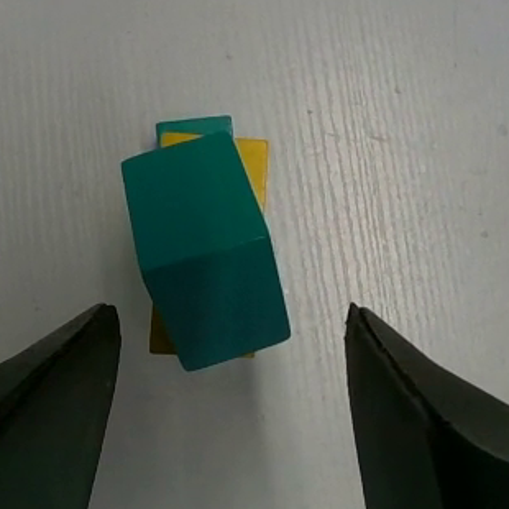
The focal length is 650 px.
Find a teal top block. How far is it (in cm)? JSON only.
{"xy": [204, 266], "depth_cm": 12.2}
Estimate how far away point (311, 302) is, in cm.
24.4
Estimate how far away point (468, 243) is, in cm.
24.6
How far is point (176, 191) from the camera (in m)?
0.129
